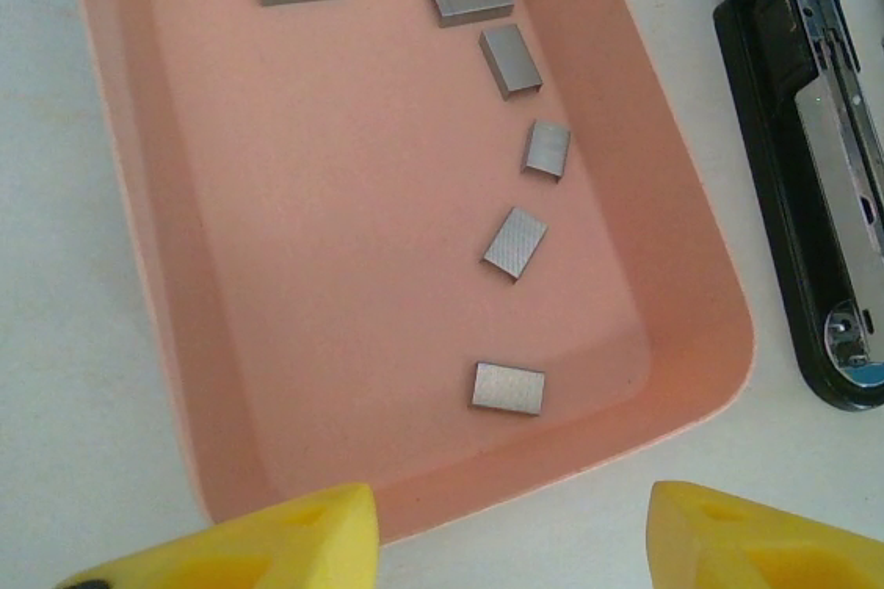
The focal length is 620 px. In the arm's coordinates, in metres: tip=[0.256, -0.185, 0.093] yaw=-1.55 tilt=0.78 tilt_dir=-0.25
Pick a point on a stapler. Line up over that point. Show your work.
Stapler: pixel (851, 276)
Spot straight below the gripper: (465, 501)
Gap right in the image ≈ 0.125 m
Gap up in the image ≈ 0.062 m
Image right, in the arm's axes = (cos(yaw), sin(yaw)) = (cos(-1.55), sin(-1.55)) = (0.021, -1.000)
Image up, in the arm's axes = (-sin(yaw), cos(yaw)) = (1.000, 0.021)
Move = gap right × image right + gap up × image up = 0.125 × (0.021, -1.000) + 0.062 × (1.000, 0.021) = (0.065, -0.124) m
Target = tip + move = (0.256, -0.185) + (0.065, -0.124) = (0.321, -0.309) m
Length of the move = √(0.065² + (-0.124)²) = 0.140 m
Lined up already (within 0.02 m)? 0.140 ≥ 0.02, so no
